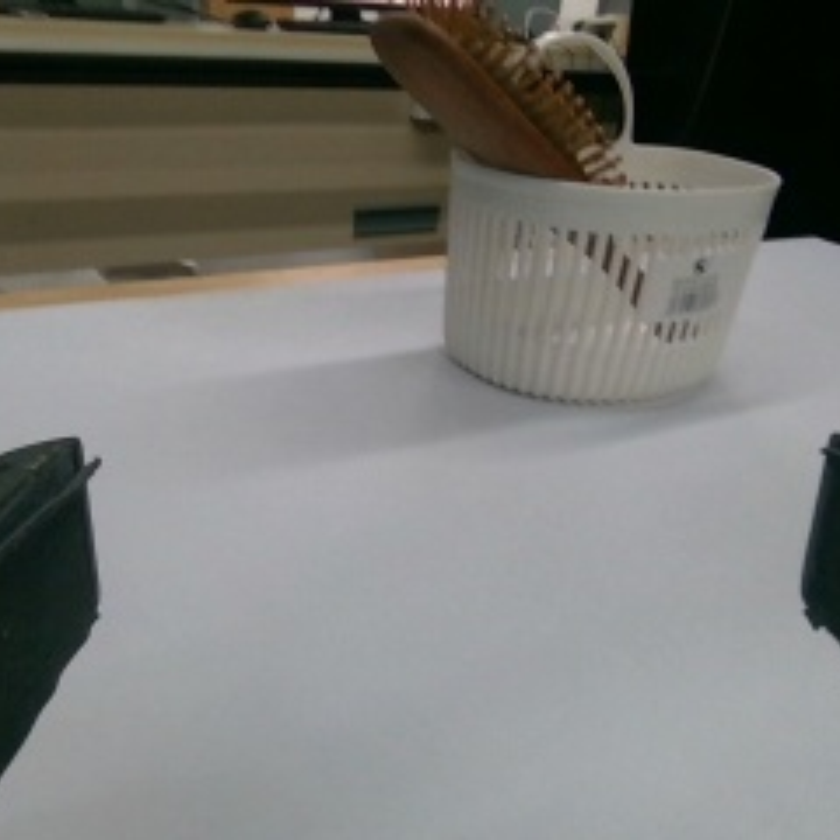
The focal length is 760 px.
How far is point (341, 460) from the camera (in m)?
0.305
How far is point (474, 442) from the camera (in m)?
0.323
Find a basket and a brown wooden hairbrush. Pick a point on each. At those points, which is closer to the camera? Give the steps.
Basket: at (596, 271), depth ≈ 32.4 cm
Brown wooden hairbrush: at (505, 106), depth ≈ 29.3 cm
Compare the depths: 29.3 < 32.4
Closer: brown wooden hairbrush
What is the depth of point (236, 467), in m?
0.295
